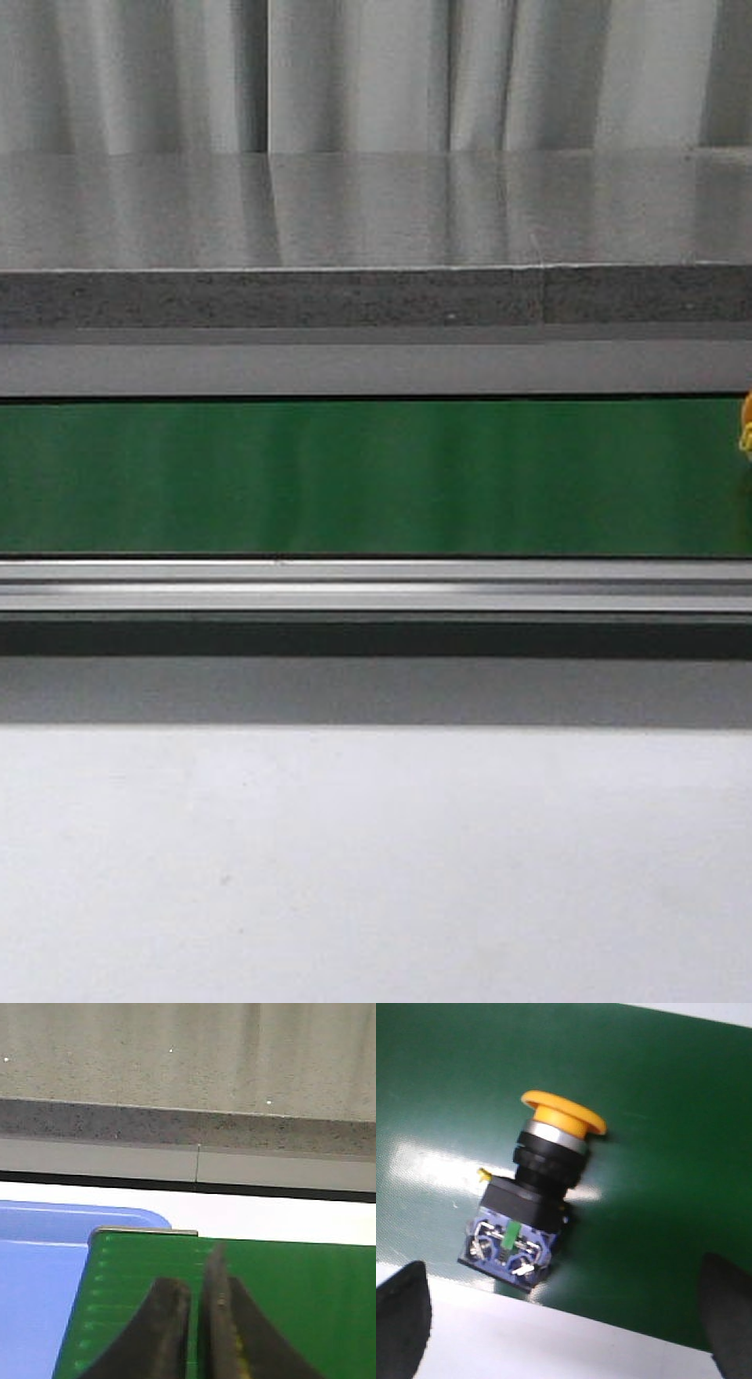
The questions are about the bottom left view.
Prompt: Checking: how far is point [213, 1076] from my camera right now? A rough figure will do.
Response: About 662 mm.

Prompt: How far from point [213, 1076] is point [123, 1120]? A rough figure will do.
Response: roughly 136 mm

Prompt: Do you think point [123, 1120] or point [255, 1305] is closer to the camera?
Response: Point [255, 1305] is the nearer one.

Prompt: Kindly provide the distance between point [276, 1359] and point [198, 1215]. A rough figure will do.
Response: Around 508 mm, point to point.

